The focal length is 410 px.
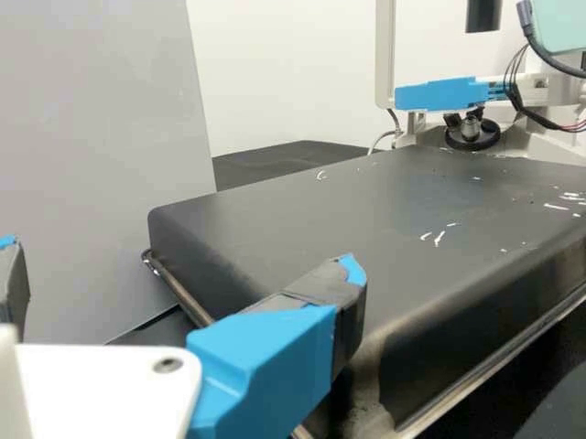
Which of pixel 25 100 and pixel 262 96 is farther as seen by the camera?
pixel 262 96

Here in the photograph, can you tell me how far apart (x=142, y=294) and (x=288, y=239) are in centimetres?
20.6

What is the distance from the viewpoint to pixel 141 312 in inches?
16.54

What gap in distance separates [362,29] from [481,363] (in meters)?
1.261

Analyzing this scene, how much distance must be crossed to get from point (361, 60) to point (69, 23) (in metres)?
1.108

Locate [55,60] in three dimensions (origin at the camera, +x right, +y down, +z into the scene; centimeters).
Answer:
(-19.1, -13.0, 33.7)

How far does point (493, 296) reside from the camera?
0.221 m

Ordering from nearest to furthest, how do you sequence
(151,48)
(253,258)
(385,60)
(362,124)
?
(253,258)
(151,48)
(385,60)
(362,124)

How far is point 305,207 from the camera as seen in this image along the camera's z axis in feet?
1.140

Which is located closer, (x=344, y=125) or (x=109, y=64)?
(x=109, y=64)

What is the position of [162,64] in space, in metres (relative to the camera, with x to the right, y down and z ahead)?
(-0.122, -0.149, 0.394)

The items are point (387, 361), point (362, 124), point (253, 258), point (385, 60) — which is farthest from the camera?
point (362, 124)

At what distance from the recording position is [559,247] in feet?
0.847

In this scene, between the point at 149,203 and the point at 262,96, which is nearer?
the point at 149,203

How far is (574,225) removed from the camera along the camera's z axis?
0.901 ft

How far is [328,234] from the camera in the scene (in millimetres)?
291

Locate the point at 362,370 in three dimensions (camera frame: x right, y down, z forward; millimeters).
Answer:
(29, 62, 170)

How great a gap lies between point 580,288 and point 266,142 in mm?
1273

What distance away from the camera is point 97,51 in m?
0.356

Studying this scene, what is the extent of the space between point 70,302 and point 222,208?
162mm

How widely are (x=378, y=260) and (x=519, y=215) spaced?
12.0cm

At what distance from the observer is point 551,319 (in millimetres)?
254

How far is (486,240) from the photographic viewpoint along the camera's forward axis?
260 mm
